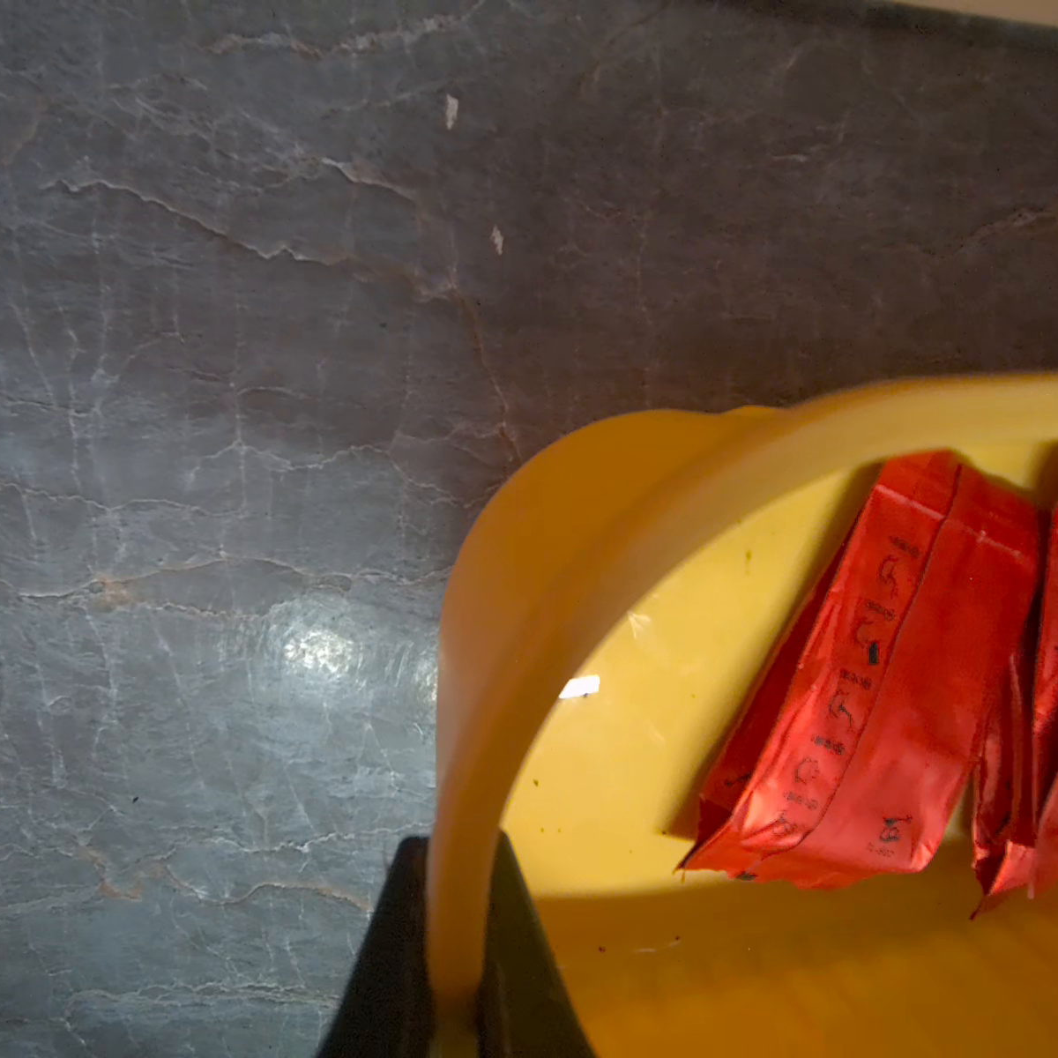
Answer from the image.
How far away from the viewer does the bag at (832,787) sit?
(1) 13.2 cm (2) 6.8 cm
(1) 13.2 cm
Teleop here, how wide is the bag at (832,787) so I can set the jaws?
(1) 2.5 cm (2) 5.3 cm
(2) 5.3 cm
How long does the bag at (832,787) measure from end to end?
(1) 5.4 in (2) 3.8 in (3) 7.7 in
(2) 3.8 in
